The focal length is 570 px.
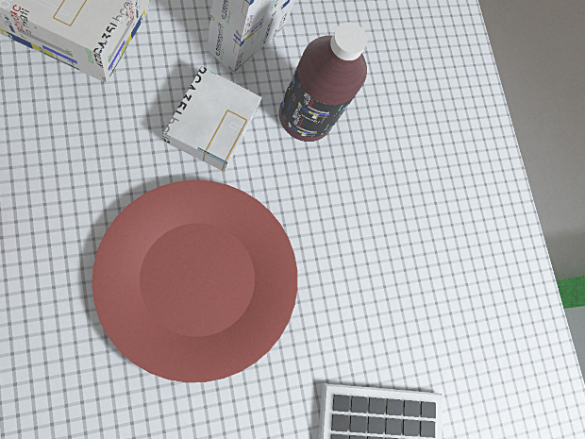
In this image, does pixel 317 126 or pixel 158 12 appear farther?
pixel 158 12

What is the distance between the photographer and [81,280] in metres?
0.57

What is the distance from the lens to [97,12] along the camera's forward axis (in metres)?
0.56

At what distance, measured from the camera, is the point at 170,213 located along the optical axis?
1.935ft

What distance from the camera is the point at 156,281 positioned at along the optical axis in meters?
0.58

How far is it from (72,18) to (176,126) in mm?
144

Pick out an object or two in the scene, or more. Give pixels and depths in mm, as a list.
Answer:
- box (211,119): 603 mm
- bottle (325,83): 529 mm
- plate (194,281): 585 mm

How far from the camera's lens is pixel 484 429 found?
2.026 ft

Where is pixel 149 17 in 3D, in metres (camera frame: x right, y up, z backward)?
(-0.163, 0.229, -0.645)

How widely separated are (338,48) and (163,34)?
246mm

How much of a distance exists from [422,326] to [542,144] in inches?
54.41

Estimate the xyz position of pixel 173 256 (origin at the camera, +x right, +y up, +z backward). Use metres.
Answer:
(-0.123, -0.038, -0.586)

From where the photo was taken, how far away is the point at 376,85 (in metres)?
0.69

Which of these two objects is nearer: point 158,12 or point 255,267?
point 255,267

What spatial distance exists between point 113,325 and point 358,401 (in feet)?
0.84

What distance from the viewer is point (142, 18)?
63.6 centimetres

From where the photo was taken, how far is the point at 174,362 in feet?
1.82
